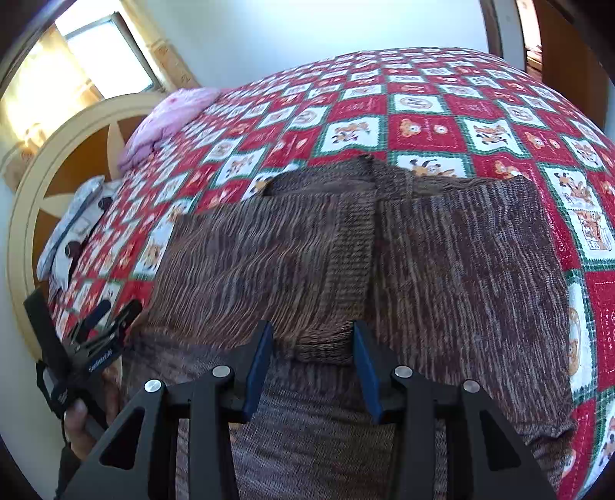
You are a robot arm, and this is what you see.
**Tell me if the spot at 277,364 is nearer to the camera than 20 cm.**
yes

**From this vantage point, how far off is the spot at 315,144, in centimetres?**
I'd say 28.5 cm.

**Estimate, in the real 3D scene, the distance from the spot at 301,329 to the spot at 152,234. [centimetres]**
Roughly 33.3 cm in a straight line.

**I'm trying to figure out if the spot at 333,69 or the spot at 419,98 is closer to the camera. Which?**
It looks like the spot at 419,98 is nearer.

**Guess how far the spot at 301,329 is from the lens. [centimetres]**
Estimated at 13.4 cm.

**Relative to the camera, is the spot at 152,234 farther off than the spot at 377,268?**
yes

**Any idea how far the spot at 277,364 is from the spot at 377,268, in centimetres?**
Around 8.7 cm.

